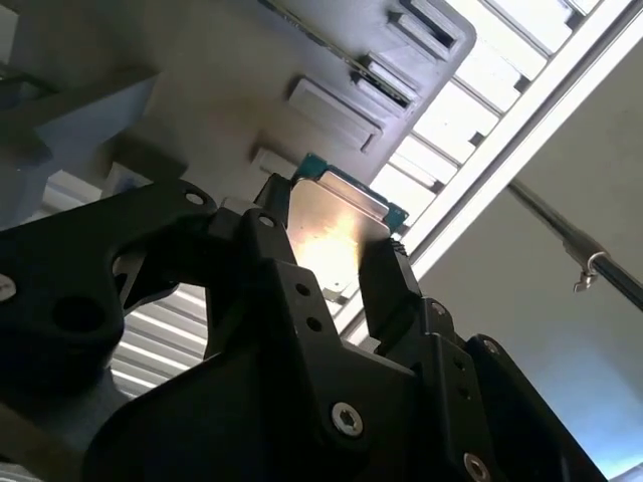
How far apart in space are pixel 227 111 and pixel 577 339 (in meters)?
1.712

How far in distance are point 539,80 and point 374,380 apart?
0.790 ft

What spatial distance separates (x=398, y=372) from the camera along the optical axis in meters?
0.086

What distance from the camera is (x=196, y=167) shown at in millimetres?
258

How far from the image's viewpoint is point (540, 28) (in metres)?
0.227

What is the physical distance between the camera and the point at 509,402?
97mm

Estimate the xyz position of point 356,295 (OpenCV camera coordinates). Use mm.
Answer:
(29, 45, 325)

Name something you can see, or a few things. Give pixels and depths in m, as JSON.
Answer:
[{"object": "cpu", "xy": [337, 232], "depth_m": 0.149}]

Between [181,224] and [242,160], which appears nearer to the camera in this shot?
[181,224]

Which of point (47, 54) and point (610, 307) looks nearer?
point (47, 54)

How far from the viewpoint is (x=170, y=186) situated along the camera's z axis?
0.345 feet

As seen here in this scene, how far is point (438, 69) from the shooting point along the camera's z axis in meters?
0.229

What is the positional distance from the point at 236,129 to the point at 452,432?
21.7 cm

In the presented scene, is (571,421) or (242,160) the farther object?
(571,421)

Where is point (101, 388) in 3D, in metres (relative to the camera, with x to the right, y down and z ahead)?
(-0.035, 0.024, 0.064)

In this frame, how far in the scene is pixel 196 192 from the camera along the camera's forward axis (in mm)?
110

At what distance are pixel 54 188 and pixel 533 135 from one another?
324 mm

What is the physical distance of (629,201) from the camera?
47.39 inches
